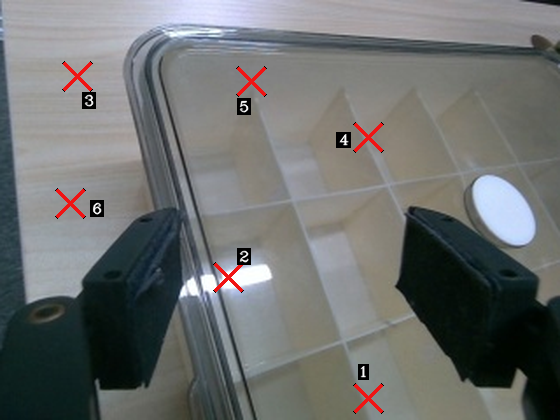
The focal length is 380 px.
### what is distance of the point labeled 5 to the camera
~0.184 metres

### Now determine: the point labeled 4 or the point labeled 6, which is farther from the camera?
The point labeled 4

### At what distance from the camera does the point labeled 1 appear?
~0.200 metres

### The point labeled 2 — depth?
~0.195 metres

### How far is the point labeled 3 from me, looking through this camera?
~0.213 metres

